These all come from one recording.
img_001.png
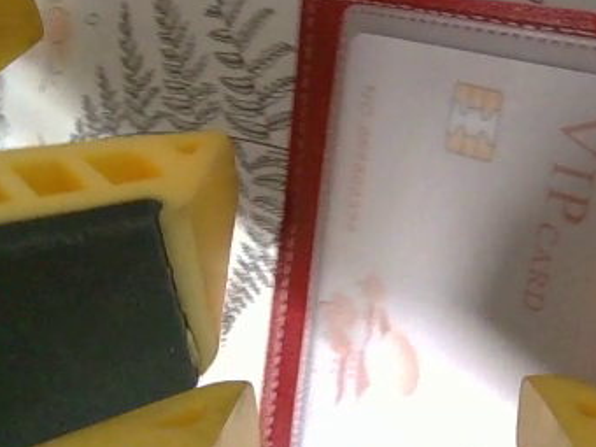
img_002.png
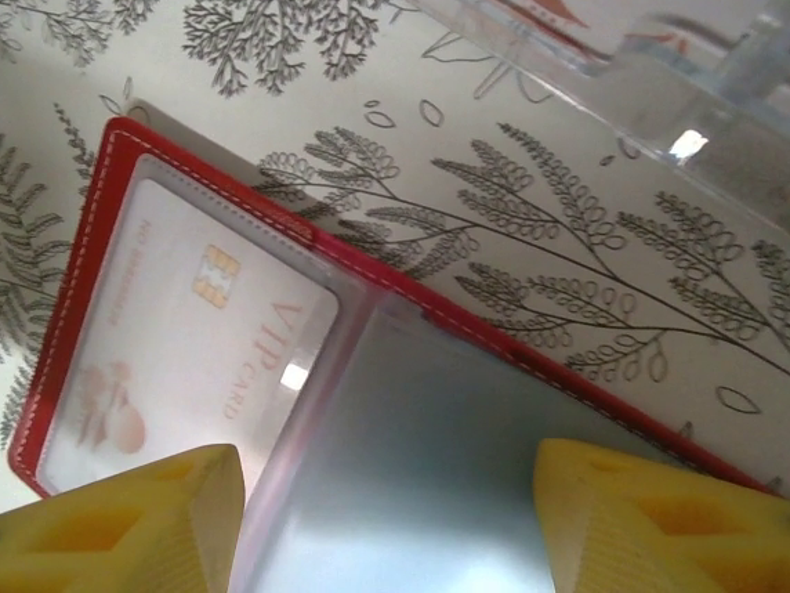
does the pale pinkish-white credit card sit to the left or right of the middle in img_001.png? right
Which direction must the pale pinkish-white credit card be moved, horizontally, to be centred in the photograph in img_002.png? right
